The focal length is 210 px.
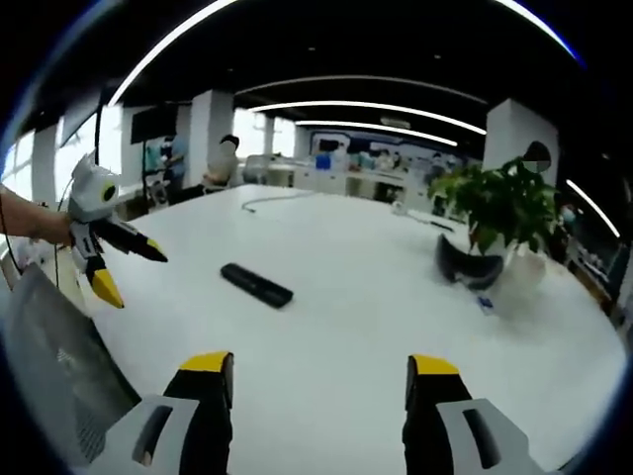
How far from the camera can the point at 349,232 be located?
61.8cm

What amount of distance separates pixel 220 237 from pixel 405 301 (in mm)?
472

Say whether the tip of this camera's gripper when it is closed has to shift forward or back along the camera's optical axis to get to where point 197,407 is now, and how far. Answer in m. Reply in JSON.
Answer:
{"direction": "back", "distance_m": 0.075}

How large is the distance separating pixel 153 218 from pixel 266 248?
1.944 ft

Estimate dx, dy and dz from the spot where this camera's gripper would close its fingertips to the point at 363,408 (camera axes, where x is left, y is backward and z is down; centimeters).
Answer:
(-3.6, -4.2, 10.3)

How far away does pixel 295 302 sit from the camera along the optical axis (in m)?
0.32

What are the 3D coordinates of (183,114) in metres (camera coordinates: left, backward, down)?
(2.859, -3.023, -2.990)

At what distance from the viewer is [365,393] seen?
0.19m

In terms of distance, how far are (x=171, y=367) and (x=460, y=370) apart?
36.5cm

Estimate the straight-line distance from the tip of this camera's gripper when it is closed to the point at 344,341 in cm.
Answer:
14.2

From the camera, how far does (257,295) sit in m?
0.32

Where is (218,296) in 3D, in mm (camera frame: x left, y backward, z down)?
(163, -311, 69)

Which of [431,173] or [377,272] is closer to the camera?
[377,272]

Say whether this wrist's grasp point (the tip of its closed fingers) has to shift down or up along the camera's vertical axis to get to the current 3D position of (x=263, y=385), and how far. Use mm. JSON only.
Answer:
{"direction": "down", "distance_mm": 85}

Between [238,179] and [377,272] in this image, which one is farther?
[238,179]

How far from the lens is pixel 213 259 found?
41.2 cm

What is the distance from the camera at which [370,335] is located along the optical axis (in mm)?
265

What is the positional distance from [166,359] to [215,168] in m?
2.48

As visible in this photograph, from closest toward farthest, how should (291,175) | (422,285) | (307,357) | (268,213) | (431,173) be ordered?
(307,357) → (422,285) → (268,213) → (431,173) → (291,175)

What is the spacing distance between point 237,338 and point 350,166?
3.76 m

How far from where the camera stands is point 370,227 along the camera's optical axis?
678 mm

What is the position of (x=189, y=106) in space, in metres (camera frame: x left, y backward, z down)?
(2.777, -3.040, -3.209)

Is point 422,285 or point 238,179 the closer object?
point 422,285

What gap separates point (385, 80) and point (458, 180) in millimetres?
3779

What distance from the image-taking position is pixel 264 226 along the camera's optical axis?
610mm

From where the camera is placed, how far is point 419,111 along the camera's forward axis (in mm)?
3487

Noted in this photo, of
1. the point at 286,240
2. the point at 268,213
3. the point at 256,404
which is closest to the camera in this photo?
the point at 256,404
